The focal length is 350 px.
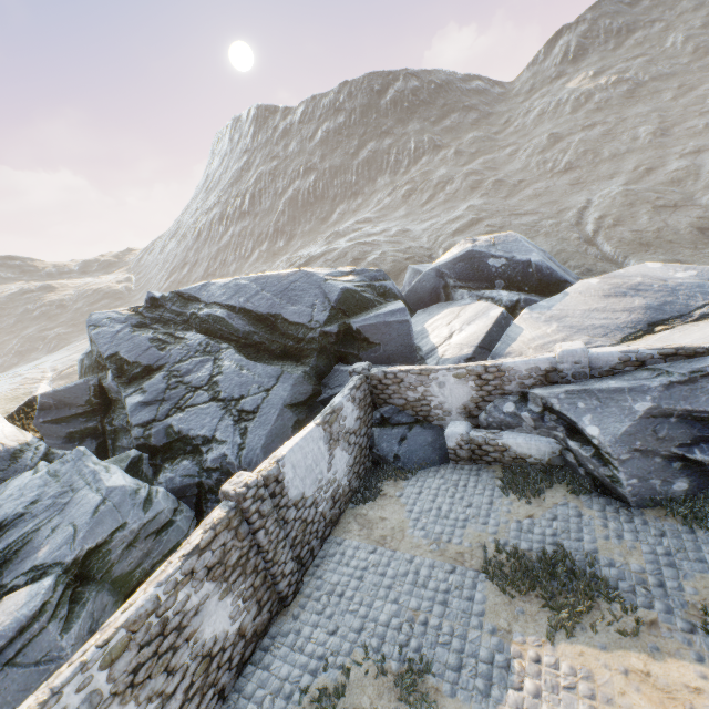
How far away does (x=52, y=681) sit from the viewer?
15.6ft

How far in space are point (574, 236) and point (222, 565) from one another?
120ft

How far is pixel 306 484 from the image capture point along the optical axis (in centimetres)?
913

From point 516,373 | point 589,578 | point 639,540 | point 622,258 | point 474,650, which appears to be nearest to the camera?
point 474,650

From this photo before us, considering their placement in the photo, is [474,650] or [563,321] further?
[563,321]

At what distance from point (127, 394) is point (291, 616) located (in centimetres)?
981

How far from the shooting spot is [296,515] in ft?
28.6

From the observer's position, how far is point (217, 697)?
6570 mm

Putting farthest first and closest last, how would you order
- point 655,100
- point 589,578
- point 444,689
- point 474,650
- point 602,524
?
point 655,100, point 602,524, point 589,578, point 474,650, point 444,689

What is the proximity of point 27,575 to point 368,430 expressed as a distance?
9.14 m

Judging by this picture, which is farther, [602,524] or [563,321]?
[563,321]

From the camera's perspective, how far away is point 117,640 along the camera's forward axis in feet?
17.2

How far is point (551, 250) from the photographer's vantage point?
1219 inches

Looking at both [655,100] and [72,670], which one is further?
[655,100]

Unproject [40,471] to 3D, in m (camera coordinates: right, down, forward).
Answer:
(-9.34, 3.48, 10.55)

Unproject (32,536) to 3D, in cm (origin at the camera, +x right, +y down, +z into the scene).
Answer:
(-793, 449, 873)

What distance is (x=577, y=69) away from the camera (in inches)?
2800

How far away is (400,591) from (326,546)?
8.00 ft

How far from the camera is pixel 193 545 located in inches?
254

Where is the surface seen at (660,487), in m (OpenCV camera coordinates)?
(7.03, 3.07, 8.14)

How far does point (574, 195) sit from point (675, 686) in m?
46.2

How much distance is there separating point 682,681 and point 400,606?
4547 millimetres

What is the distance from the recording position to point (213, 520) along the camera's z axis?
6.93 meters
